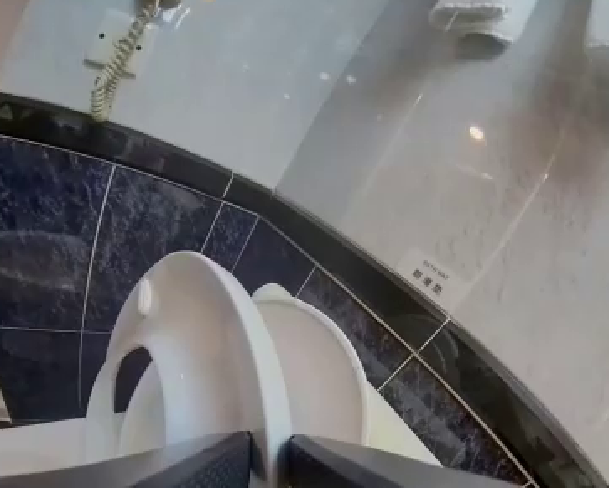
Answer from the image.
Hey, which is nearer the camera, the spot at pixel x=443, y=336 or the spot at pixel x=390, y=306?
the spot at pixel x=443, y=336
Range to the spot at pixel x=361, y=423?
0.150 m
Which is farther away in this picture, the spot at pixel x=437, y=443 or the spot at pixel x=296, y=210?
the spot at pixel x=296, y=210
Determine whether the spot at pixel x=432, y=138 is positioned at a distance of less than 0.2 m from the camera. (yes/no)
no
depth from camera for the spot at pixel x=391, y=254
0.389 m
